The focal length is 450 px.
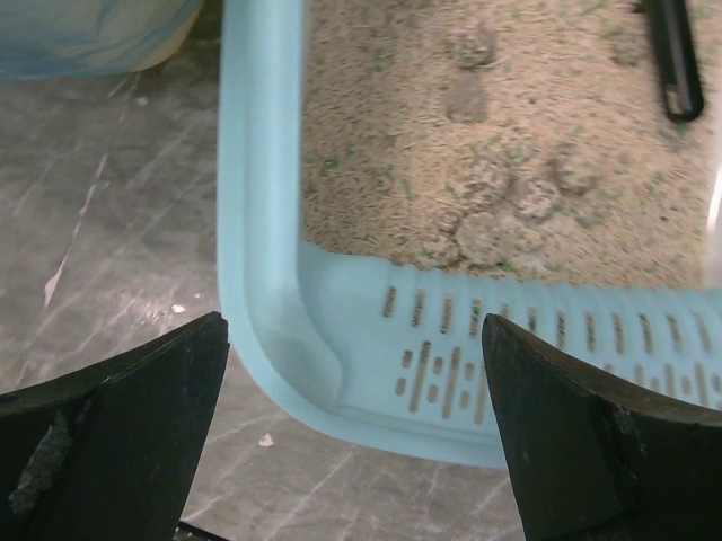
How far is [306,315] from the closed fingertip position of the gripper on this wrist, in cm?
5.8

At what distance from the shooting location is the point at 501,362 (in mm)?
128

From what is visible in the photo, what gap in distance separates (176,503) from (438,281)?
0.453ft

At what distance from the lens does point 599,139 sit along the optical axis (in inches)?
11.53

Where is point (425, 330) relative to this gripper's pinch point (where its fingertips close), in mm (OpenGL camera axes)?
(30, -9, -50)

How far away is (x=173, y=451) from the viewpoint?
0.109 meters

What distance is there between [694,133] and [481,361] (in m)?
0.237

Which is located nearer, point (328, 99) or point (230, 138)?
point (230, 138)

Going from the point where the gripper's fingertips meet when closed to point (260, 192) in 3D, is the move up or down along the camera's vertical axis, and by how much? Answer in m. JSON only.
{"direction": "up", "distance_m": 0.050}

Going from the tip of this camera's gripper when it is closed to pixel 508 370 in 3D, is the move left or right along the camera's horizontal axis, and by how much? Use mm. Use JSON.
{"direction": "right", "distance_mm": 43}

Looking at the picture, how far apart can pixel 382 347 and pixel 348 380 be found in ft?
0.069

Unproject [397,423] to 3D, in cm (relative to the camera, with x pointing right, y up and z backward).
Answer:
(1.2, -6.8, -19.5)

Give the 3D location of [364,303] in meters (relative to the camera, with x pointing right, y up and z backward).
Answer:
(-0.002, -0.016, -0.203)

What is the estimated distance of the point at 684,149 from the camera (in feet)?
0.969

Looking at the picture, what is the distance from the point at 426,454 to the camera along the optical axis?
196mm

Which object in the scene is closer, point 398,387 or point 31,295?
point 398,387

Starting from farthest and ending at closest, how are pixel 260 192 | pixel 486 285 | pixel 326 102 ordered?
1. pixel 326 102
2. pixel 486 285
3. pixel 260 192

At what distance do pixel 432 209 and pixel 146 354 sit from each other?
21.9 centimetres

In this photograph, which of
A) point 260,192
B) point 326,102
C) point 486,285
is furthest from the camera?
point 326,102

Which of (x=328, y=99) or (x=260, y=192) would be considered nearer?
(x=260, y=192)

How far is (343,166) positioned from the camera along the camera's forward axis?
0.288 meters

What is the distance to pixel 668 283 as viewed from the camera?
0.969 feet

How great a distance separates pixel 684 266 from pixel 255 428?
0.309 metres

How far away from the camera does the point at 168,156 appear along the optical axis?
0.974 ft

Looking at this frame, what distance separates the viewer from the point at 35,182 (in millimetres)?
296

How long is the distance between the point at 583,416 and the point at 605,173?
0.262 m

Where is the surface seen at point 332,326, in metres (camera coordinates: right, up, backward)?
(-0.017, -0.026, -0.201)
